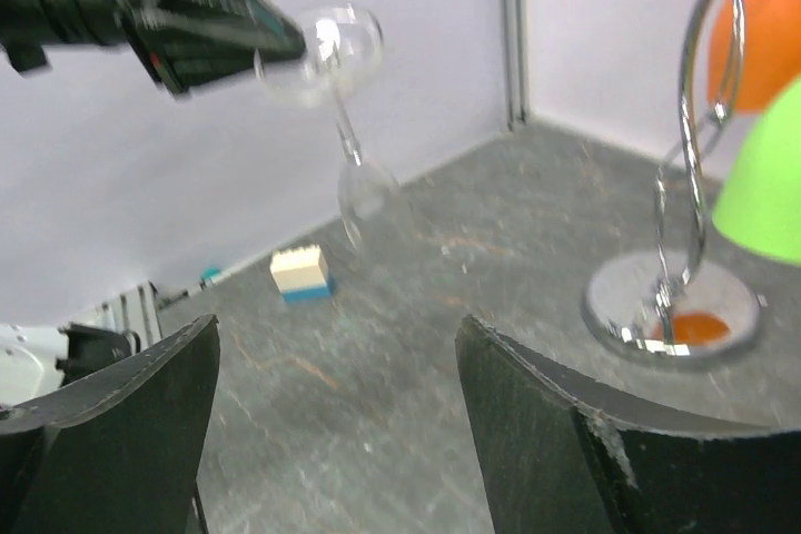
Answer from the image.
### I need to line up with the green cup. How far sideways?
Options: 23.3 cm to the left | 23.3 cm to the right
23.3 cm to the right

### Suppose you drive the end effector forward by 20 cm. Would you still come up short of the green cup?
Options: Yes | No
No

